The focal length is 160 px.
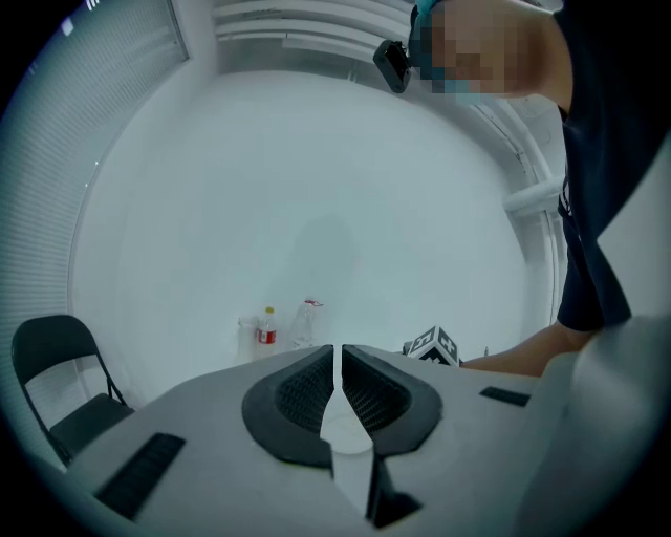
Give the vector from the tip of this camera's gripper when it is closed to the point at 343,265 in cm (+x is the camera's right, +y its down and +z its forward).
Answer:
(2.0, -6.0, 53.2)

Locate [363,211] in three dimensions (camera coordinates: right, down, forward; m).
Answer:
(0.122, -0.257, 0.692)

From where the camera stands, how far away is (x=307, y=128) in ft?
2.269

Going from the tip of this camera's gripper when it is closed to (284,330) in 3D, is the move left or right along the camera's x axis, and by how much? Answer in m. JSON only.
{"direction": "left", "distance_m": 0.205}

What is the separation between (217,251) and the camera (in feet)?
1.789

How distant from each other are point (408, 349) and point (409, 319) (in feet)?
1.535

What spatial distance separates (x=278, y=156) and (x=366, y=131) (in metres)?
0.553

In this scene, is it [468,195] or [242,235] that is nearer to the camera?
[242,235]

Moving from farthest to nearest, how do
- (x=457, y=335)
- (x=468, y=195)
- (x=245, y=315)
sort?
(x=468, y=195), (x=457, y=335), (x=245, y=315)

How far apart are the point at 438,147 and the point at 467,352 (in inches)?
57.07

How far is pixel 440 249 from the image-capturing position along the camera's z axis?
76.8 centimetres

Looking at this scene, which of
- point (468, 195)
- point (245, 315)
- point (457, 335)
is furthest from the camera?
point (468, 195)

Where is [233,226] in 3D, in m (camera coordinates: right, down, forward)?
(-0.422, -0.170, 0.569)

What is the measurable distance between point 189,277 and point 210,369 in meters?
0.386

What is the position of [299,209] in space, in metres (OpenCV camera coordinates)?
(-0.156, -0.246, 0.633)

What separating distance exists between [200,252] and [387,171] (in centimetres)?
97.1

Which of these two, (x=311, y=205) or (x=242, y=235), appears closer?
(x=242, y=235)

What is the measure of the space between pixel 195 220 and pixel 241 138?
0.487 m

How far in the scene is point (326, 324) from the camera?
59.8 centimetres

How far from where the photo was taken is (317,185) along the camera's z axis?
662 millimetres

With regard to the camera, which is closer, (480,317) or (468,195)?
(480,317)

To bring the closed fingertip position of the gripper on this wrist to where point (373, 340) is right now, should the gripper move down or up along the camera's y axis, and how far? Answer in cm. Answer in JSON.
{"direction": "down", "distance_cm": 25.6}

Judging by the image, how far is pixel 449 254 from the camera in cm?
78.0

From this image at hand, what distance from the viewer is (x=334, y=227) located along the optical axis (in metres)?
0.654

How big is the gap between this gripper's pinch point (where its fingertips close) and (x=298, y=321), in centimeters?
51.0

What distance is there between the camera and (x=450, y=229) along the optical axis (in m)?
0.806

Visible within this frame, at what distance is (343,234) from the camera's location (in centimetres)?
65.8
